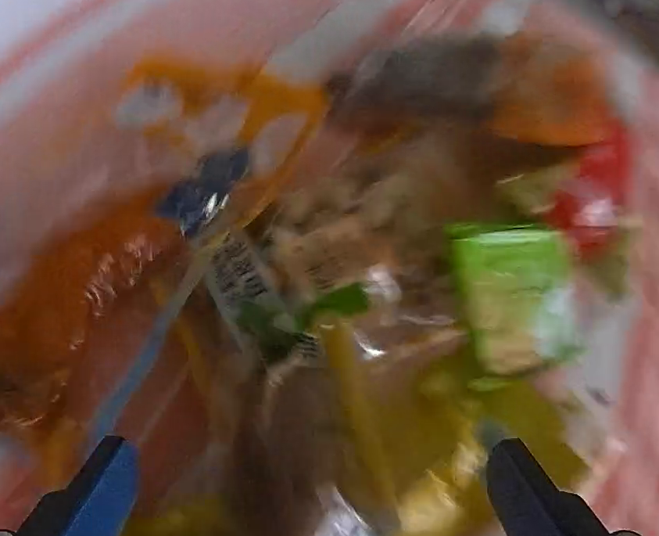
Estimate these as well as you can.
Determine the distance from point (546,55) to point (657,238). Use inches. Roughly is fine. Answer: It comes to 5 in.
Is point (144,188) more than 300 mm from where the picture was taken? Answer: Nope
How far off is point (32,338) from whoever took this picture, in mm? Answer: The camera is 121 mm from point (32,338).
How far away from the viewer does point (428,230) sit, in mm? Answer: 158 mm from the camera.
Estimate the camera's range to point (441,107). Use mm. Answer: I'd say 190 mm.
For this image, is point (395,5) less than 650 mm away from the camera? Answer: Yep
